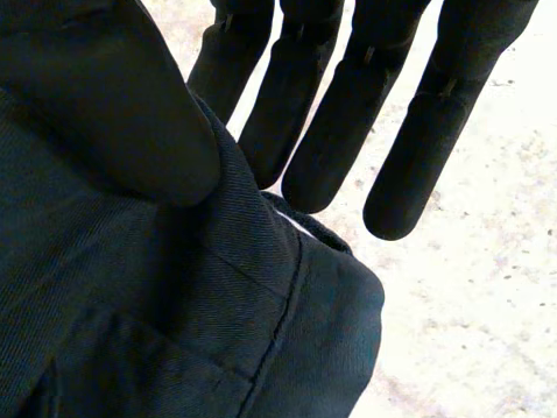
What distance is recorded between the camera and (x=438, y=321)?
24.86 inches

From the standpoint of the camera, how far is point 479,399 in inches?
23.97

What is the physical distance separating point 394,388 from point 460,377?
0.291ft

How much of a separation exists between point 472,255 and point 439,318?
0.10m

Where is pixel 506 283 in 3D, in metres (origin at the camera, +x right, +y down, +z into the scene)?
(0.295, 0.097, 0.610)

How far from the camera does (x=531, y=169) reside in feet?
2.00

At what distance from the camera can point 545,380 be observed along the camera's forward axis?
0.59m

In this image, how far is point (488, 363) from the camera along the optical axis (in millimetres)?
608

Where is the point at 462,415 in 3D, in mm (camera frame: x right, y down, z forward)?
(244, 275, 614)

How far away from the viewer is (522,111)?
61.8 cm

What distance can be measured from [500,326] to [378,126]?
316 millimetres

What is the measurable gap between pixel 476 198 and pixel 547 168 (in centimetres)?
9.1

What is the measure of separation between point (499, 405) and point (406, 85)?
448 mm

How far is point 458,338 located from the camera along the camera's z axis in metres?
0.62

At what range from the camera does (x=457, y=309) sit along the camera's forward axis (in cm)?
62.5

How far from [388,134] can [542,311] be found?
30.5cm

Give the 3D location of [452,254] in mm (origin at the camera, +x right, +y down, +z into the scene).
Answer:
(234, 62, 632)

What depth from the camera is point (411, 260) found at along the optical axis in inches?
25.51
